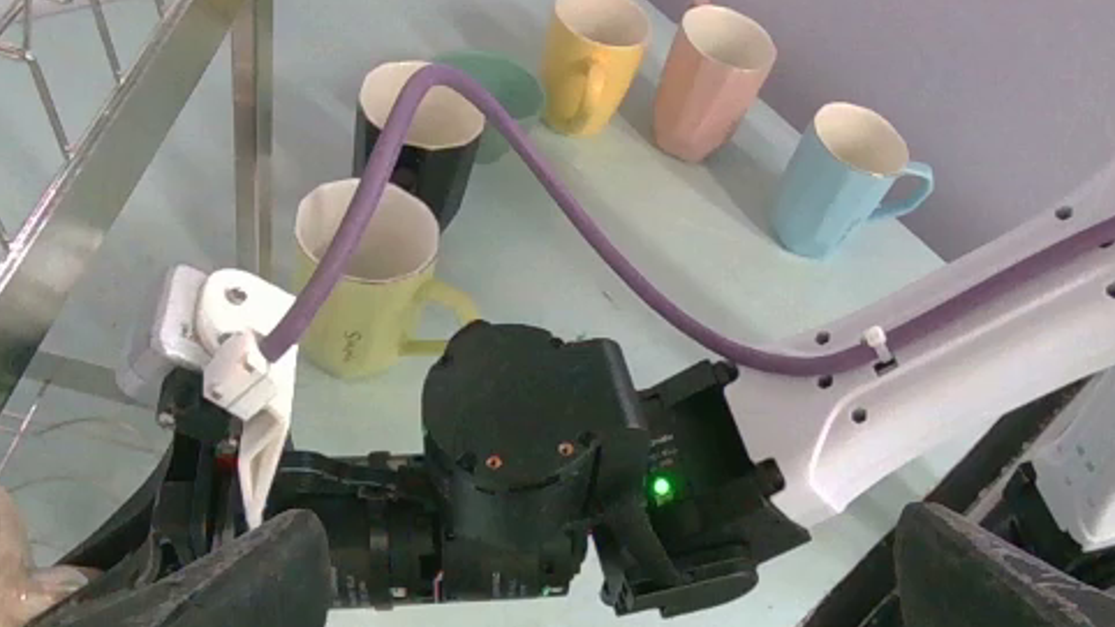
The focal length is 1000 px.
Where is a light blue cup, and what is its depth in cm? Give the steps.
Position in the image: (852, 160)
Edges: (777, 238), (897, 132)
Size in pixels = sqrt((897 - 777)**2 + (238 - 132)**2) = 160 px
Real size ~ 12.6 cm
Depth = focal length * real size / size in pixels = 1000 * 12.6 / 160 = 78.8 cm
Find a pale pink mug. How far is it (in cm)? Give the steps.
Position in the image: (722, 45)
Edges: (682, 159), (738, 12)
Size in pixels = sqrt((738 - 682)**2 + (159 - 12)**2) = 157 px
Real size ~ 12.8 cm
Depth = focal length * real size / size in pixels = 1000 * 12.8 / 157 = 81.5 cm
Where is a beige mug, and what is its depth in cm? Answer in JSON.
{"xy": [355, 343], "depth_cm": 60.7}
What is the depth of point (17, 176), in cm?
65.9
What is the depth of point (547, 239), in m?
0.77
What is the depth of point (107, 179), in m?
0.24
